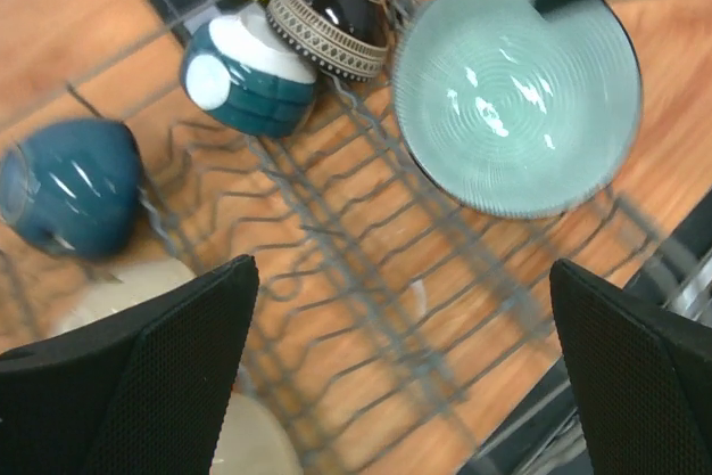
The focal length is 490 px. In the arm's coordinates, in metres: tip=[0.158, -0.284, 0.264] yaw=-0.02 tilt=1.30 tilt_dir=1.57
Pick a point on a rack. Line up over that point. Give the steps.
Rack: pixel (403, 344)
Spot straight below the gripper: (427, 367)
Error right in the image ≈ -0.019 m
Error up in the image ≈ 0.017 m
Image right, in the arm's axes = (cos(yaw), sin(yaw)) = (cos(-0.02), sin(-0.02)) = (1.000, -0.020)
Image up, in the arm's axes = (-sin(yaw), cos(yaw)) = (0.020, 1.000)
Move = error right × image right + error up × image up = -0.019 × (1.000, -0.020) + 0.017 × (0.020, 1.000) = (-0.019, 0.017) m
Goal = tip + move = (0.158, -0.284) + (-0.019, 0.017) = (0.139, -0.267) m
Length of the move = √((-0.019)² + 0.017²) = 0.025 m
Lined up already (within 0.02 m)? 0.025 ≥ 0.02, so no
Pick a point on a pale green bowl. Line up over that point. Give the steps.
Pale green bowl: pixel (516, 82)
Spot straight below the gripper: (427, 367)
Error right in the image ≈ 0.051 m
Error up in the image ≈ 0.111 m
Image right, in the arm's axes = (cos(yaw), sin(yaw)) = (cos(-0.02), sin(-0.02)) = (1.000, -0.020)
Image up, in the arm's axes = (-sin(yaw), cos(yaw)) = (0.020, 1.000)
Move = error right × image right + error up × image up = 0.051 × (1.000, -0.020) + 0.111 × (0.020, 1.000) = (0.053, 0.110) m
Goal = tip + move = (0.158, -0.284) + (0.053, 0.110) = (0.211, -0.174) m
Length of the move = √(0.053² + 0.110²) = 0.122 m
Lined up already (within 0.02 m)? 0.122 ≥ 0.02, so no
